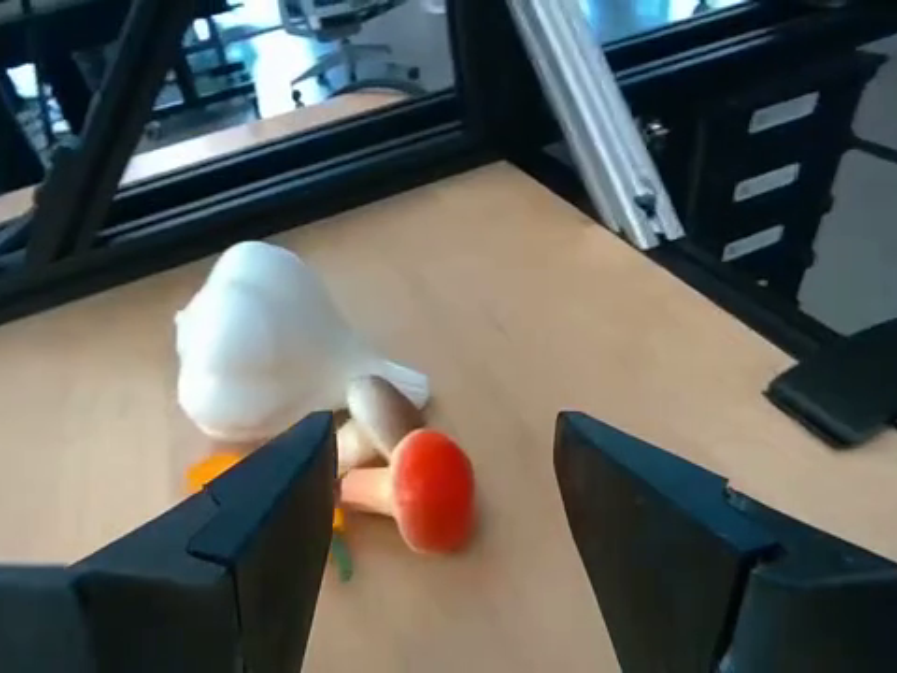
<question>Suppose someone at the camera is told the red-capped mushroom @ x=421, y=490 is rightward of the white garlic bulb @ x=262, y=346. Were they told the truth?</question>
<answer>yes</answer>
<question>If this photo were flipped vertically, which side of the red-capped mushroom @ x=421, y=490 would the white garlic bulb @ x=262, y=346 appear on, left or right?</question>
<answer>left</answer>
